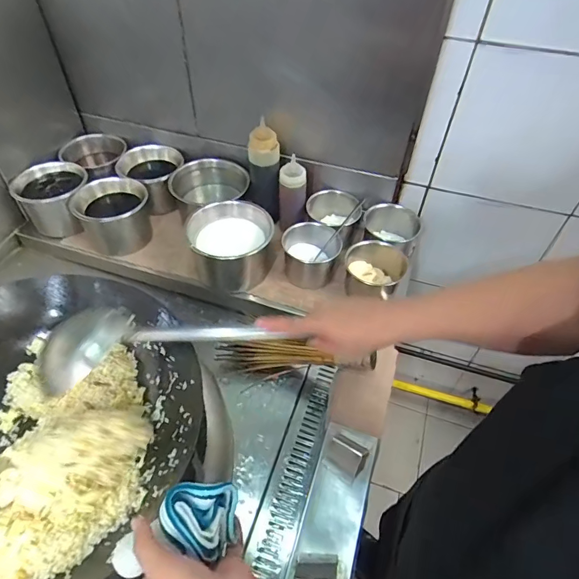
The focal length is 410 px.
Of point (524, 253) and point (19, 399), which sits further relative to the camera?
point (524, 253)

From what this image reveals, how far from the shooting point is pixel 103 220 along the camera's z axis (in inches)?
31.56

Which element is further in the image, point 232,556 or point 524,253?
point 524,253

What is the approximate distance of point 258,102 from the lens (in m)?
1.03

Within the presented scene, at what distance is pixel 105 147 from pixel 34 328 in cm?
58.8

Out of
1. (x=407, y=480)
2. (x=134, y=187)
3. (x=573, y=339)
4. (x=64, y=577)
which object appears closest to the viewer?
(x=573, y=339)

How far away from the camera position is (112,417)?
1.752 feet

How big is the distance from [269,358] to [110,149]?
27.82 inches

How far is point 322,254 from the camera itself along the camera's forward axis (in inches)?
34.83

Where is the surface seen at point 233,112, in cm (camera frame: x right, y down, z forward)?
(-15.5, -48.8, 111.7)

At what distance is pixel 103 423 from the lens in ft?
1.72

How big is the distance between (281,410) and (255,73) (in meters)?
0.76

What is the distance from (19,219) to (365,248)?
0.79 meters

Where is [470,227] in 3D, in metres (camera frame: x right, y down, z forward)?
(0.427, -0.145, 0.958)

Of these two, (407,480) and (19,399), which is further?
(407,480)

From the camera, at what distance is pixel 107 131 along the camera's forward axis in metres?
1.04

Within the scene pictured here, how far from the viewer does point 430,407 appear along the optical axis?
4.726 feet

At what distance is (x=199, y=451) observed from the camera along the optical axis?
19.67 inches

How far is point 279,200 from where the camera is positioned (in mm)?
905

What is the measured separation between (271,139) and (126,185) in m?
0.34

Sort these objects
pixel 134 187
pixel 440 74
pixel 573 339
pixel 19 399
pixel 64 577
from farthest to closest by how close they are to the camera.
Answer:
pixel 134 187 > pixel 440 74 > pixel 19 399 > pixel 64 577 > pixel 573 339

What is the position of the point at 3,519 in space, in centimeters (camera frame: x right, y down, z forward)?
(-32.7, 26.3, 46.4)

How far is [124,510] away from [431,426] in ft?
3.85
